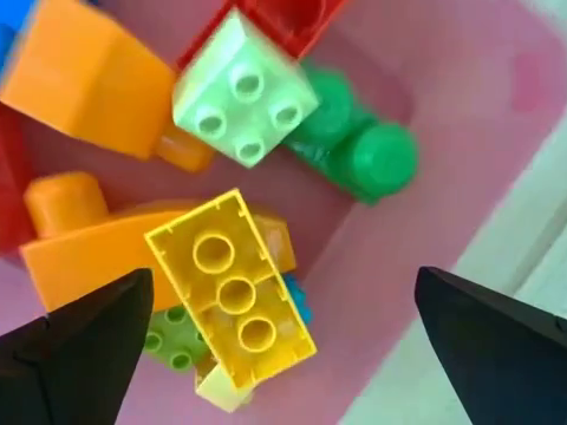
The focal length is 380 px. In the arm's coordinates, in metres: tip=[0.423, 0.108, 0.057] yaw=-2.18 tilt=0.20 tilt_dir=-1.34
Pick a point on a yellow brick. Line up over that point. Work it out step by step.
Yellow brick: at (232, 289)
Going straight down, the gripper lands at: (276, 264)
Gap right in the image ≈ -0.015 m
Gap up in the image ≈ -0.009 m
Image right, in the arm's axes = (cos(yaw), sin(yaw)) = (cos(-2.18), sin(-2.18)) = (-0.572, -0.820)
Image up, in the arm's axes = (-sin(yaw), cos(yaw)) = (0.820, -0.572)
Move = gap right · image right + gap up · image up = -0.015 · (-0.572, -0.820) + (-0.009) · (0.820, -0.572) = (0.001, 0.017) m
New position = tip + move = (0.423, 0.108) + (0.001, 0.017) = (0.424, 0.125) m
Distance to move = √(0.001² + 0.017²) = 0.017 m
Lined up before the move (within 0.02 m)? 0.017 < 0.02, so yes
